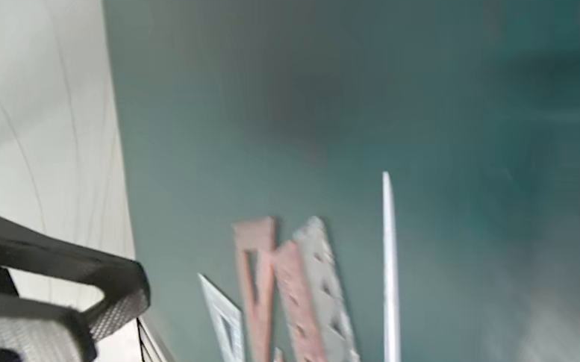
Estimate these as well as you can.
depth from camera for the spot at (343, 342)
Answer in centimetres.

20.9

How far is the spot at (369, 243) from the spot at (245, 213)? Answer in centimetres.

12.3

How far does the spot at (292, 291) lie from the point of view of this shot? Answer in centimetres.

25.0

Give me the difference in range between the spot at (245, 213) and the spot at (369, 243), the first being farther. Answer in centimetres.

11.0

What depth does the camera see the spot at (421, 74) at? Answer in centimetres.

15.9

